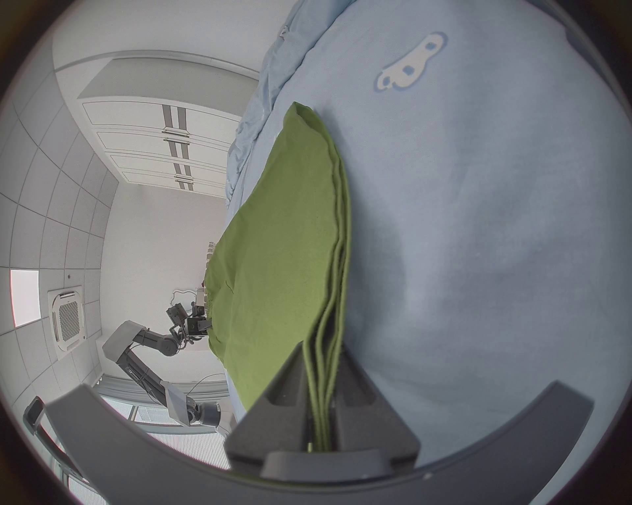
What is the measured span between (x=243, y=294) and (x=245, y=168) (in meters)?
0.562

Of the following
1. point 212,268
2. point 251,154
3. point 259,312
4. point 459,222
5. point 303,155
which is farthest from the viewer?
point 251,154

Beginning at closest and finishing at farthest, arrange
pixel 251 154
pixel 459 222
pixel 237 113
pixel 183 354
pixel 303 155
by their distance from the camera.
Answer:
pixel 459 222 → pixel 303 155 → pixel 251 154 → pixel 237 113 → pixel 183 354

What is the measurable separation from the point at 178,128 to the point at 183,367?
3739mm

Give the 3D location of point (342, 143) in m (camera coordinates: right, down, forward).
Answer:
(0.018, -0.072, 0.100)

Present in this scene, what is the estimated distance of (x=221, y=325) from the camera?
0.304 m

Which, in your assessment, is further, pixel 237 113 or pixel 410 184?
pixel 237 113

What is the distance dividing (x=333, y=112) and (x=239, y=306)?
24.9 centimetres

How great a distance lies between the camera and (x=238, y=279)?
0.786 feet

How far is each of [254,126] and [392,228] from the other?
2.031 feet

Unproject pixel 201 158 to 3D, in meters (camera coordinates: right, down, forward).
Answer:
(-1.100, -0.918, 1.331)

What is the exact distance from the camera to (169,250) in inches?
103.98

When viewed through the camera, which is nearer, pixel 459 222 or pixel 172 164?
pixel 459 222

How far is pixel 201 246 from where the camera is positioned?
114.15 inches

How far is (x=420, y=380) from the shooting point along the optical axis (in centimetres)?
4.6

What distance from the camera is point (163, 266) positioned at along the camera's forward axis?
2629mm

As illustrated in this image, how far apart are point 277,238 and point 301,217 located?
1.61 inches

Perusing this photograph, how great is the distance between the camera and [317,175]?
0.104 m

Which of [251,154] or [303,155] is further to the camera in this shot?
[251,154]

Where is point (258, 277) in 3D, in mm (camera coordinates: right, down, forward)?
(-61, 26, 178)

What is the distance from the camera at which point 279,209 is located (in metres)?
0.150

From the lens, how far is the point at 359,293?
7.8 centimetres

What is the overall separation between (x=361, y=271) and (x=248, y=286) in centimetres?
16.4
